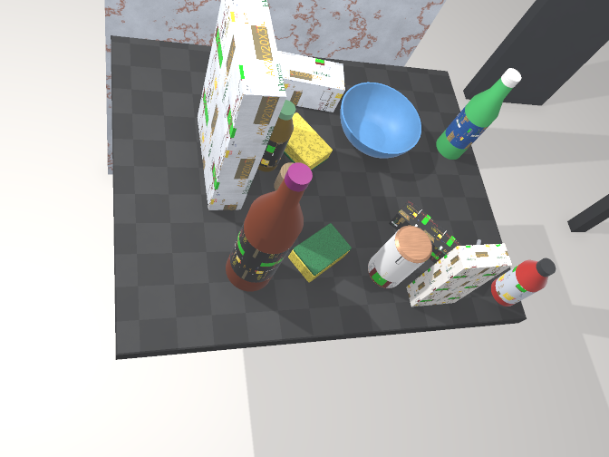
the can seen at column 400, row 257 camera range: 0.88 meters
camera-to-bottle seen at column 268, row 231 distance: 0.74 meters
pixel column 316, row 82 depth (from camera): 1.05 meters
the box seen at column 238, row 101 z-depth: 0.72 meters
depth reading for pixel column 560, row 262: 2.14 meters
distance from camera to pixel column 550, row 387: 1.88 meters
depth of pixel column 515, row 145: 2.36 meters
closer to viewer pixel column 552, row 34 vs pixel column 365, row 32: pixel column 365, row 32
